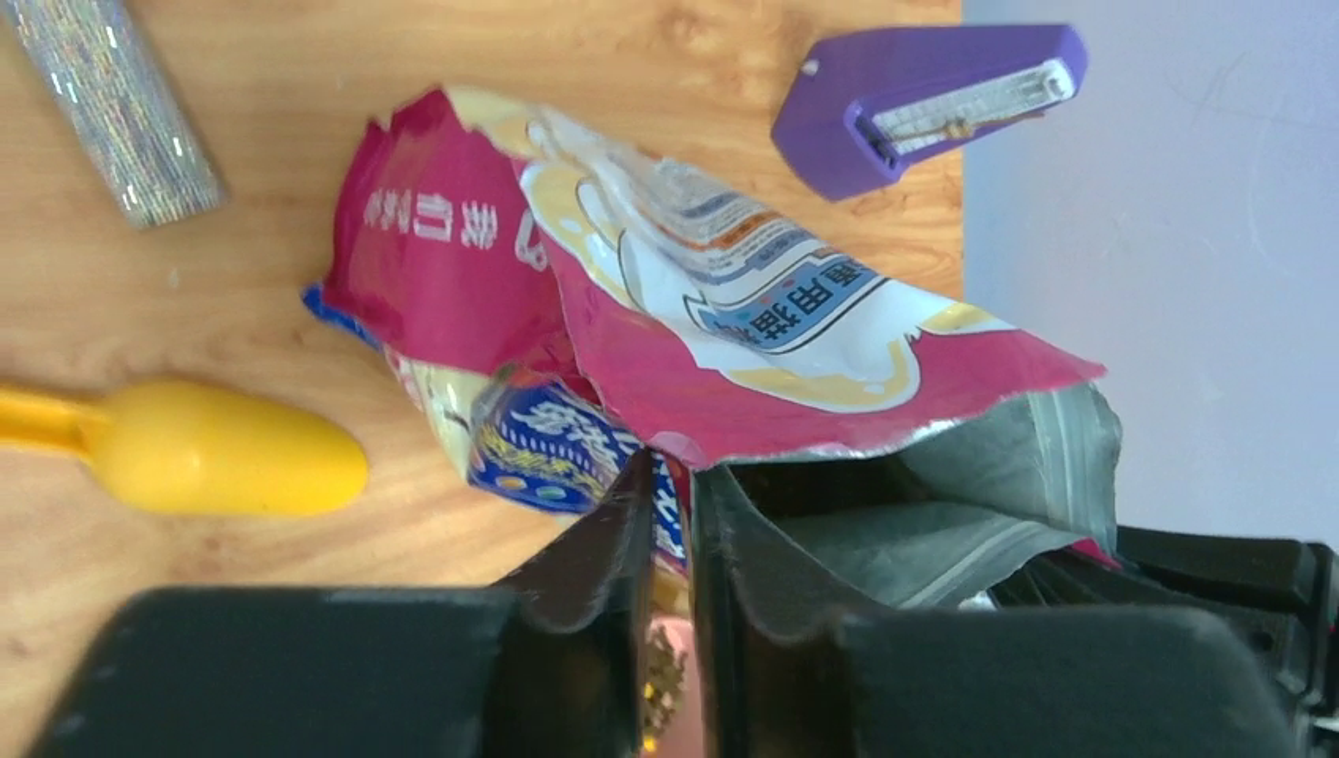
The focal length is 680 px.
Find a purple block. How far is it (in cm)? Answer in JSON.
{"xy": [894, 86], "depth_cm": 47.3}
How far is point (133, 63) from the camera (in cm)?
27.1
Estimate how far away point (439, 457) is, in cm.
40.1
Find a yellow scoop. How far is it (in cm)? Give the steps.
Position in the image: (193, 449)
Opposite edges: (182, 514), (184, 381)
Span in the image = √((184 - 182)² + (514 - 381)²) = 133 px
Actual span ≈ 5.9 cm
Distance = focal length × actual span / span in the image = 680 × 5.9 / 133 = 30.2 cm
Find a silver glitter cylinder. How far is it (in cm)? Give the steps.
Position in the image: (81, 40)
Opposite edges: (72, 125), (160, 72)
Span in the image = √((160 - 72)² + (125 - 72)²) = 103 px
Actual span ≈ 3.8 cm
Distance = focal length × actual span / span in the image = 680 × 3.8 / 103 = 25.1 cm
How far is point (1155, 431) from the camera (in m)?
0.661
